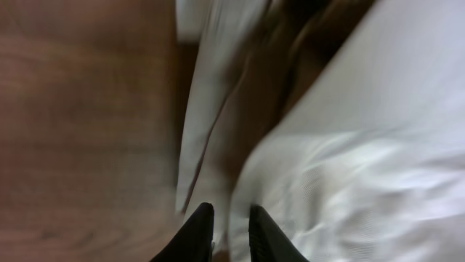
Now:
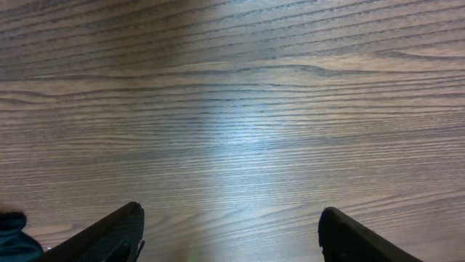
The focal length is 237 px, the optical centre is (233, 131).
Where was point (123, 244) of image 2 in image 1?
on the gripper
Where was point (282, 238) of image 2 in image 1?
out of view
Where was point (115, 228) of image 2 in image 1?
on the gripper
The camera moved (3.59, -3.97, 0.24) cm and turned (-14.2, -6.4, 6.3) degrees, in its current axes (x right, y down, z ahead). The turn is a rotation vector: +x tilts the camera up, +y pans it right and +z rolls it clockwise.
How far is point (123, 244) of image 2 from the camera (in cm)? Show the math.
In image 1: it moves with the camera, so can't triangulate
Estimated depth: about 8.0 cm
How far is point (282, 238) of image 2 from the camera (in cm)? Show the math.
In image 1: out of view, so can't triangulate
Estimated depth: about 29.9 cm
